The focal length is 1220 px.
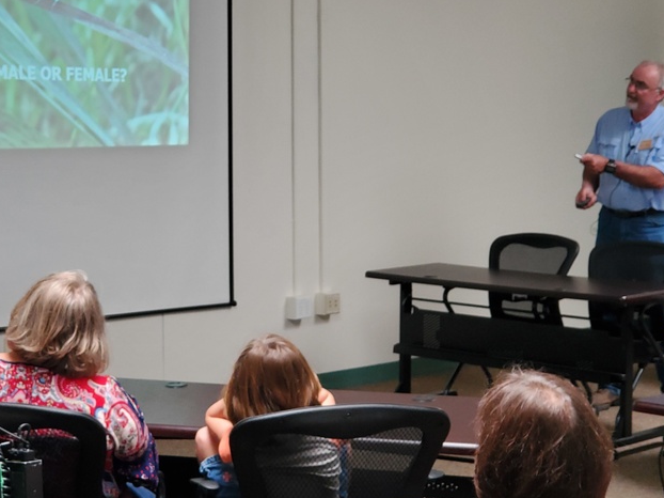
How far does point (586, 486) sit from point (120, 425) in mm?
1479

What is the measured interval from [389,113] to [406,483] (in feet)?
14.3

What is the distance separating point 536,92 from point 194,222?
2.72 metres

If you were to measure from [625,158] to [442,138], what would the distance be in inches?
44.6

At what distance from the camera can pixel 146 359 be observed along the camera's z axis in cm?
586

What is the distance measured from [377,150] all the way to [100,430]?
444cm

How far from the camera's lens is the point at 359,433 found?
8.57 ft

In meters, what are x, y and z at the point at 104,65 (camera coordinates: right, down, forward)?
(-1.04, -0.84, 5.53)

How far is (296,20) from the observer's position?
6421 mm

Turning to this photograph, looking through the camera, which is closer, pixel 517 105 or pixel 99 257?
pixel 99 257

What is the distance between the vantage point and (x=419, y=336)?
20.5ft

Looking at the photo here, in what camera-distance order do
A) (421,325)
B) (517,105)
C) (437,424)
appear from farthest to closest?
(517,105) → (421,325) → (437,424)

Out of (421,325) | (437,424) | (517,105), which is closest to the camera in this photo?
(437,424)

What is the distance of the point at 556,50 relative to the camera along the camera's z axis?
778 cm

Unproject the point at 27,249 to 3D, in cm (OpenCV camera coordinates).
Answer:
(-136, 0, 540)

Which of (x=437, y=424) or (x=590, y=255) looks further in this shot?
(x=590, y=255)

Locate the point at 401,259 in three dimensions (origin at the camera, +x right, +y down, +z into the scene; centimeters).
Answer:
(41, 6, 709)

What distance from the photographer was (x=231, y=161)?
6146 mm

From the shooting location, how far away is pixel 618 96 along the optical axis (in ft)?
27.0

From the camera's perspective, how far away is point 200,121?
236 inches

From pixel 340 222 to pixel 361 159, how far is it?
380 mm

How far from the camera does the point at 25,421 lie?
257 cm

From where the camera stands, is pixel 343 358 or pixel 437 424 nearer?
pixel 437 424
